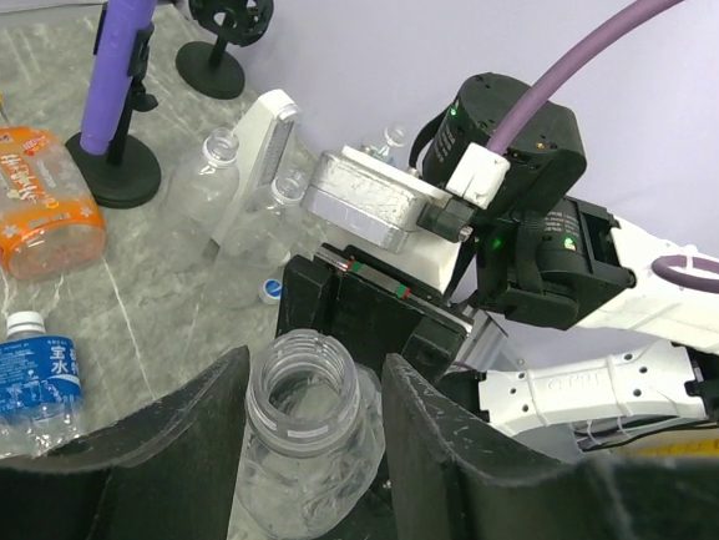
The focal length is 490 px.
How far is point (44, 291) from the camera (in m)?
0.50
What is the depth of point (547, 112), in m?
0.23
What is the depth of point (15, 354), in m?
0.42
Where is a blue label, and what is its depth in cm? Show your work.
Location: (31, 373)
Edges: (24, 340), (35, 407)
Size in the image = √((35 - 24)² + (407 - 340)²) = 68 px
Physical size ≈ 6.1 cm
Depth = focal length · physical size / size in the image = 490 · 6.1 / 68 = 44.0 cm
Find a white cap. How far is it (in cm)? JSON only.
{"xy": [20, 321], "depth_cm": 44.2}
